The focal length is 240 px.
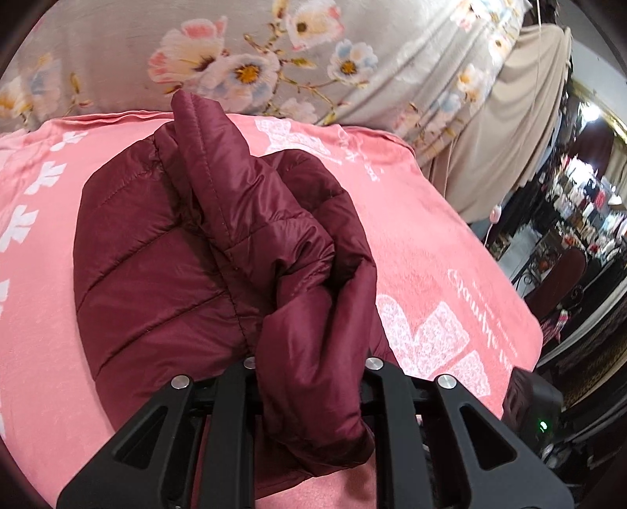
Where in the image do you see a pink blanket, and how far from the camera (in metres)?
[431, 243], 0.483 metres

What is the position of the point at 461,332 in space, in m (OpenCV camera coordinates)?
(0.242, 0.129, 0.329)

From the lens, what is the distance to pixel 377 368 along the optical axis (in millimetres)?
74

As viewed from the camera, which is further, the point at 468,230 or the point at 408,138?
the point at 408,138

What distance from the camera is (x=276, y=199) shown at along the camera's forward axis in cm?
11.7

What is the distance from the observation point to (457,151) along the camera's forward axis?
2.521 feet

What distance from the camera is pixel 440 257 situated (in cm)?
45.8

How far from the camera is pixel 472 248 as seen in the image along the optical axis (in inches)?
21.91

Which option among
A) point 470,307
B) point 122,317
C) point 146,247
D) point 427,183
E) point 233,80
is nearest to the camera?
point 122,317

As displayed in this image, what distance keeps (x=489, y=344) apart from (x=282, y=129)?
0.702 meters

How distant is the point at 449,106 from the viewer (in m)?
0.648

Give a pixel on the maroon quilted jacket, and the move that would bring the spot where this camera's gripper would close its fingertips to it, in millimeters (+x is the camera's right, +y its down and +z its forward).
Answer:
[165,251], offset (-89, -36, -6)

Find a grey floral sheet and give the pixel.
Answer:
[243, 51]

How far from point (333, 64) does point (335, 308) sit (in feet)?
2.333

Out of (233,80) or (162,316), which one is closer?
(162,316)

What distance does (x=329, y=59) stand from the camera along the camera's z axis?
51.2cm

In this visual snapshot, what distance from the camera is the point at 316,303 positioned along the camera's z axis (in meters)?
0.095

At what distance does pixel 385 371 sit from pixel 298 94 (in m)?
0.733

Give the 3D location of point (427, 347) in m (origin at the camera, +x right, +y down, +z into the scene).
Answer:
(0.157, 0.129, 0.289)

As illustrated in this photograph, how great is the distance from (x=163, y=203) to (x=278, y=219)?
0.277 ft
